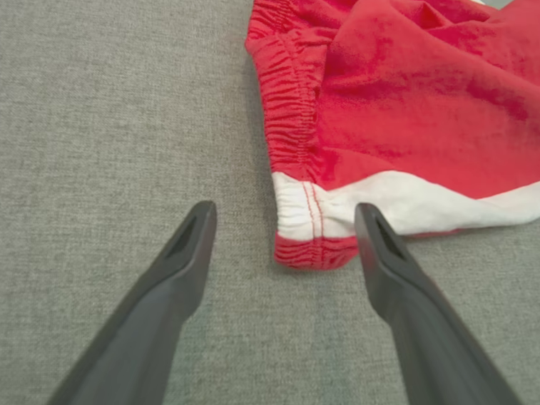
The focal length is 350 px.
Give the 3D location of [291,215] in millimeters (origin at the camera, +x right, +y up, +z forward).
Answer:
(8, -4, 124)

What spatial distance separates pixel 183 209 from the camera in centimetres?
13.8

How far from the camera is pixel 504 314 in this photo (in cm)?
15.6

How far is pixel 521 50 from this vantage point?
0.19 meters

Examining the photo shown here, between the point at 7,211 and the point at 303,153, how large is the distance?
109 mm

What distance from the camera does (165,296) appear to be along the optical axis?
7.2 centimetres

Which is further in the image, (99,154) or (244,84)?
(244,84)

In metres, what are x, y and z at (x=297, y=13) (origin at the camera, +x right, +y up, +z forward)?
(0.014, 0.097, 0.174)

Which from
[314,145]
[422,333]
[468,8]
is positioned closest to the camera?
[422,333]

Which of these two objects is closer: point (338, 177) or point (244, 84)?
point (338, 177)

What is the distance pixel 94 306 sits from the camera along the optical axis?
0.12 m

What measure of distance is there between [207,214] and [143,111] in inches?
3.35

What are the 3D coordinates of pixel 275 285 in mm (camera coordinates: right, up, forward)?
(2, -32, 135)

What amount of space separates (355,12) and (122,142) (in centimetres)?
11.8

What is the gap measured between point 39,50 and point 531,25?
26.3 centimetres

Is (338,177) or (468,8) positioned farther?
(468,8)

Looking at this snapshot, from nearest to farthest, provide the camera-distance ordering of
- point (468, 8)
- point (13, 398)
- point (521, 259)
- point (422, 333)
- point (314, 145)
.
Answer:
1. point (422, 333)
2. point (13, 398)
3. point (314, 145)
4. point (521, 259)
5. point (468, 8)

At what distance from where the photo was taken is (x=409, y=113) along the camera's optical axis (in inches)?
6.30

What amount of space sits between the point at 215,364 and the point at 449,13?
0.789 feet

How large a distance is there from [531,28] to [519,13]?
14 millimetres

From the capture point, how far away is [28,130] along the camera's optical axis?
0.14 metres

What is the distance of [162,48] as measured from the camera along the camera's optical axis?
17.5 centimetres

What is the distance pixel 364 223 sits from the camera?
0.09m
